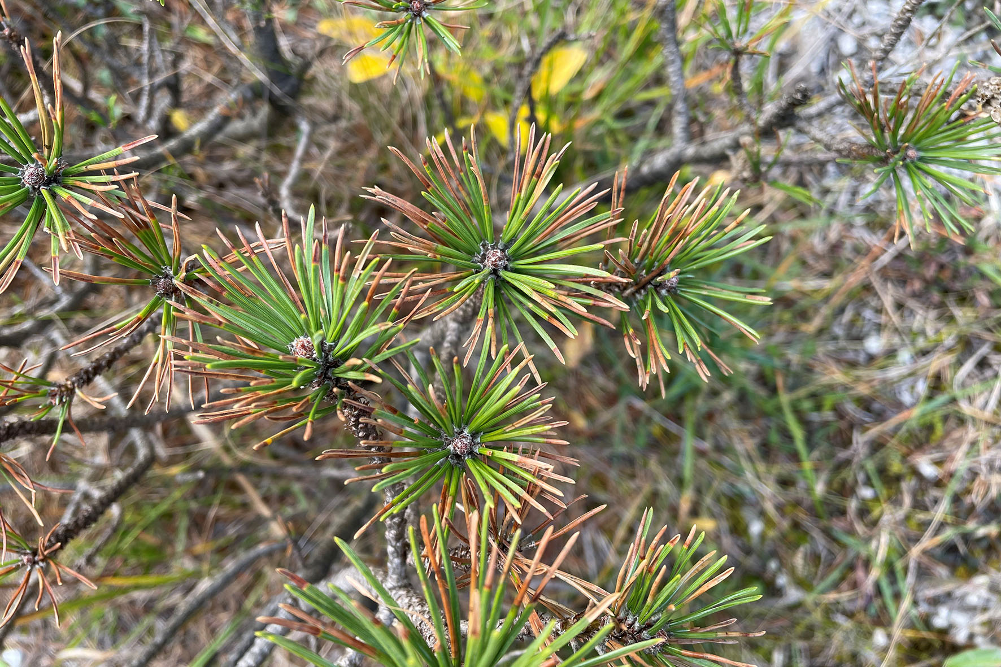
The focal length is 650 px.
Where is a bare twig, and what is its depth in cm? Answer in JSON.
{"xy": [710, 145], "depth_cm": 28.5}
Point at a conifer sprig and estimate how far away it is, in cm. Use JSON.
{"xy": [444, 612], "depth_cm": 15.6}
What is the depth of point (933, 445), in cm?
39.6
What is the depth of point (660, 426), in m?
0.409
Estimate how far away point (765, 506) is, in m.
0.394
